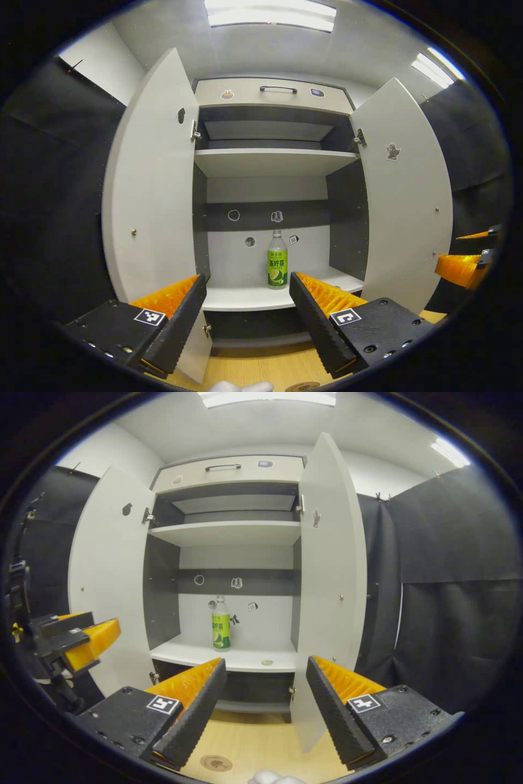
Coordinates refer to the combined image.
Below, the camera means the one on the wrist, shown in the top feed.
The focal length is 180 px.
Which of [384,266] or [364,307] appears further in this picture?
[384,266]

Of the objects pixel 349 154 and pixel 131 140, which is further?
pixel 349 154

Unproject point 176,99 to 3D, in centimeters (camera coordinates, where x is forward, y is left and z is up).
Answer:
(22.7, 14.0, 18.7)

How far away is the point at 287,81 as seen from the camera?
416 millimetres

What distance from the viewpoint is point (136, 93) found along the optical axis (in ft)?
0.38

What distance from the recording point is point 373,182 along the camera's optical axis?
1.286ft

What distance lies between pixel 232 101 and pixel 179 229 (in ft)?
1.21

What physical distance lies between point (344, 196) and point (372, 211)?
0.15 meters

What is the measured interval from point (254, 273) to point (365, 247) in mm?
393

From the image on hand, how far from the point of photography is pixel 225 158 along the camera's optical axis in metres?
0.42

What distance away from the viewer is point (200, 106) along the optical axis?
37.4 centimetres

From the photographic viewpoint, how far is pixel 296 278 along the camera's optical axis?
13.3 centimetres

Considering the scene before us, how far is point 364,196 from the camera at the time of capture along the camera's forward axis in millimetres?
444

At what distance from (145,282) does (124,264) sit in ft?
0.14

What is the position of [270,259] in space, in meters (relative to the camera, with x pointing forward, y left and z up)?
(0.451, -0.027, -0.198)

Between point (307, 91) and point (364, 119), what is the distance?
18.7 centimetres

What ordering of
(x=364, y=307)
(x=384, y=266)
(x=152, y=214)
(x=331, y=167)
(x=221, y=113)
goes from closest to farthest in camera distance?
1. (x=364, y=307)
2. (x=152, y=214)
3. (x=384, y=266)
4. (x=221, y=113)
5. (x=331, y=167)

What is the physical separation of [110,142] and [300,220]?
98.1 cm

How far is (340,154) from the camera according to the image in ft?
1.43

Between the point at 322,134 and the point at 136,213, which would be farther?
the point at 322,134

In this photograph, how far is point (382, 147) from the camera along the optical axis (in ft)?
1.12

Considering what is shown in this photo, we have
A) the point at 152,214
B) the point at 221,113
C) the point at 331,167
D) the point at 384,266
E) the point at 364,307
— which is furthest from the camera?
the point at 331,167

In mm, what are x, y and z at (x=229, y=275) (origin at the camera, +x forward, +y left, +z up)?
(563, 111, -323)
